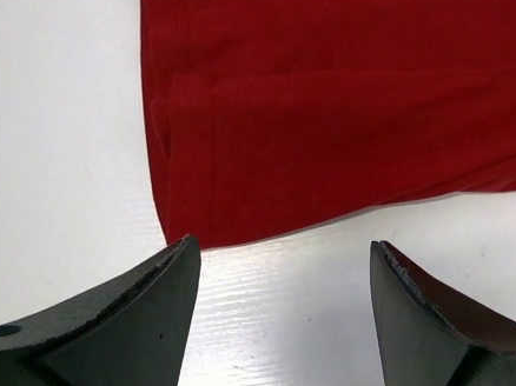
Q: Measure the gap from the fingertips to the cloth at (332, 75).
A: 16.8 cm
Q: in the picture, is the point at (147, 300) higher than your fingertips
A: no
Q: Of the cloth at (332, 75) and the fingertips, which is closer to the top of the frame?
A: the cloth at (332, 75)
